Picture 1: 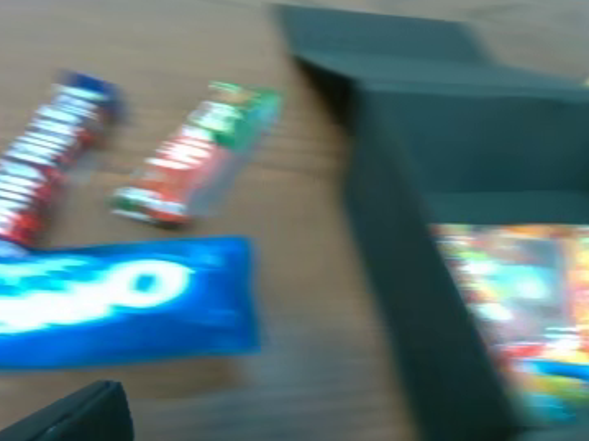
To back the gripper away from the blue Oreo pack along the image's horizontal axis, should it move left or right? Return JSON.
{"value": "right"}

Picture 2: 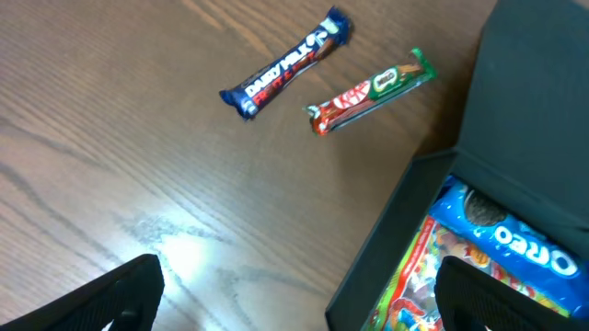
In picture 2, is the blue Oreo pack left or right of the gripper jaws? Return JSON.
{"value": "right"}

